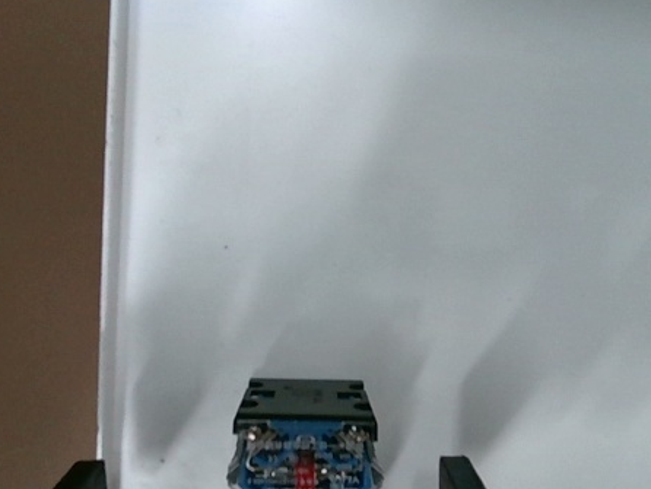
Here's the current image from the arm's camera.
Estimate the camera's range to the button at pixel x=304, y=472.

about 5.4 inches

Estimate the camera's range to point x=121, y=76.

about 5.8 inches

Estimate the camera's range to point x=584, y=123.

about 6.1 inches

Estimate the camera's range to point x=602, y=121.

about 6.1 inches

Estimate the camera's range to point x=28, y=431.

about 6.7 inches

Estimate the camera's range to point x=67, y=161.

about 6.3 inches

